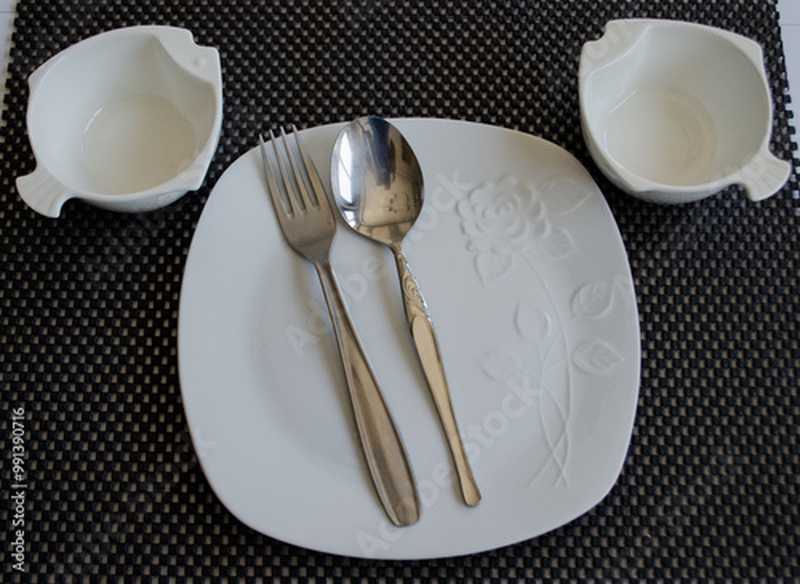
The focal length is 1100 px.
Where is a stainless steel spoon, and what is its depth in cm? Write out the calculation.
Position in the image: (386, 220)
Edge pixels: (357, 120), (472, 504)
Span in the image = √((472 - 357)² + (504 - 120)²) = 401 px
Physical span ≈ 18.6 cm
Distance = focal length × physical span / span in the image = 1100 × 18.6 / 401 = 51.0 cm
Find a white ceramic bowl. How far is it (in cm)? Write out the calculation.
Position in the image: (679, 111)
Edge pixels: (581, 53), (788, 176)
Span in the image = √((788 - 581)² + (176 - 53)²) = 241 px
Physical span ≈ 11.3 cm
Distance = focal length × physical span / span in the image = 1100 × 11.3 / 241 = 51.6 cm
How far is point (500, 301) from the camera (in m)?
0.499
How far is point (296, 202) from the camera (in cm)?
51.0
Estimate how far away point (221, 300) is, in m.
0.494
